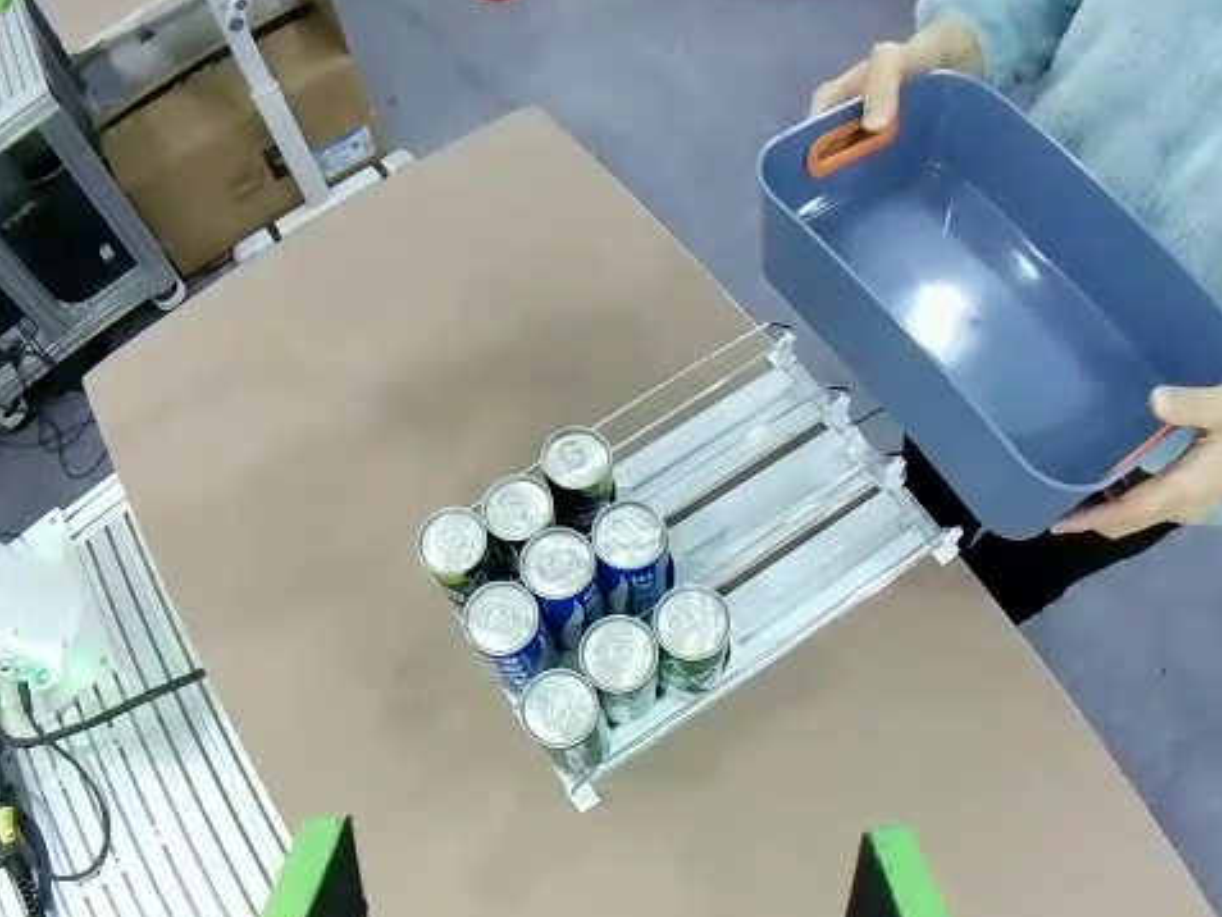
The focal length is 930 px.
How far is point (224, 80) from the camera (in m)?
1.74
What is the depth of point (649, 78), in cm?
208.2
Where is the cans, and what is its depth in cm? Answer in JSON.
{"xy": [559, 608], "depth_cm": 63.2}
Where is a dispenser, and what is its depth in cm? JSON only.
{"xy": [785, 480], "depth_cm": 77.4}
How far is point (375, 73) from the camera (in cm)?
218.5
